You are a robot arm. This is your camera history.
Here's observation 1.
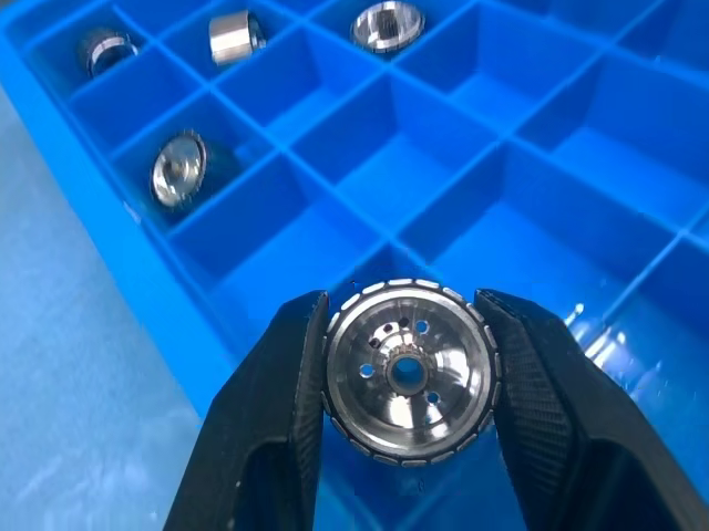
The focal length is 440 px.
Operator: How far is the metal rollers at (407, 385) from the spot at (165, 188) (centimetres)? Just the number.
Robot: 14.0
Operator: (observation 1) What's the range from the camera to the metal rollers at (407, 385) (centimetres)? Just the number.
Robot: 8.3
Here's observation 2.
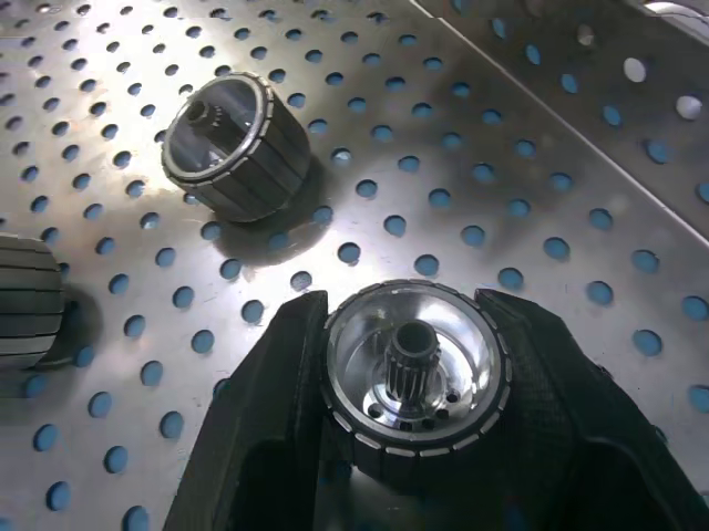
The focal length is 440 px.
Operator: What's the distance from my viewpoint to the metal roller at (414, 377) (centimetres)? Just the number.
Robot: 8.1
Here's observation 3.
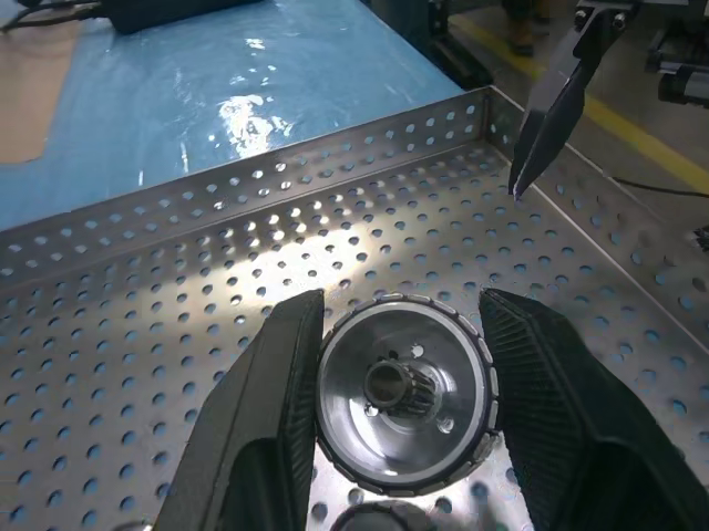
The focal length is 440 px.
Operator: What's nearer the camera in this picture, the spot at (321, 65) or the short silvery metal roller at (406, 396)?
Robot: short silvery metal roller at (406, 396)
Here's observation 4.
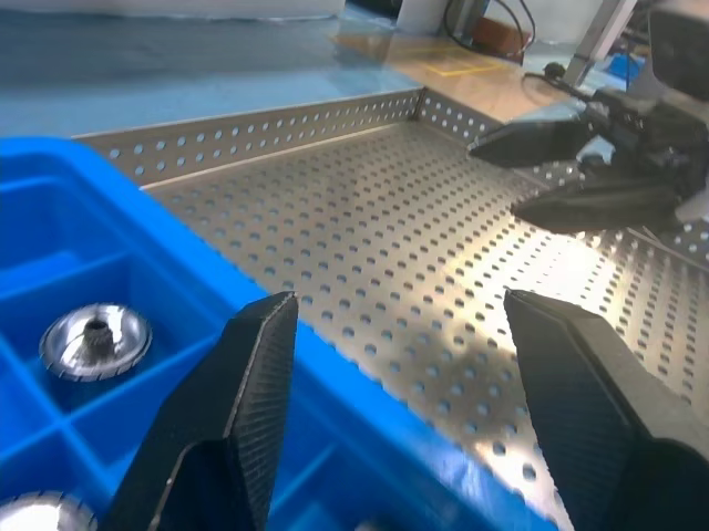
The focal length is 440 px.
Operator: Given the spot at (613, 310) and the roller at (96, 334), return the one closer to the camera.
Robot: roller at (96, 334)
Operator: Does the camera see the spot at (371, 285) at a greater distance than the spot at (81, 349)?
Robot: yep
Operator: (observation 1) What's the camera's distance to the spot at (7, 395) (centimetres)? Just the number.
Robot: 18.2
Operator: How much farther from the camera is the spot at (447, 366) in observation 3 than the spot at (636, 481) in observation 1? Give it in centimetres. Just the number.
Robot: 3.6
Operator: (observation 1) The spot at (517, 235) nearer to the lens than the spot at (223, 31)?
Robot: yep
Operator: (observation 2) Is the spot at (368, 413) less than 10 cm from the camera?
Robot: yep
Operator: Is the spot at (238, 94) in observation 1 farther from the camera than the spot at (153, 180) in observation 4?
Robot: nope
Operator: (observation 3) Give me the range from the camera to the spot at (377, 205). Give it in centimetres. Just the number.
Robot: 27.0
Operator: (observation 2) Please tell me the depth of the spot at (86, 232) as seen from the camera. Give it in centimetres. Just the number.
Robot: 14.0
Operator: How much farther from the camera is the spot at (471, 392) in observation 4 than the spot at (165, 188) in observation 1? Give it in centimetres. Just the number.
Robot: 3.8
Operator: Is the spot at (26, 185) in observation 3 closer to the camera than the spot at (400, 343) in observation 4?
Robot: nope
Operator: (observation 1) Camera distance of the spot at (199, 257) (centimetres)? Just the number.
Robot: 15.8
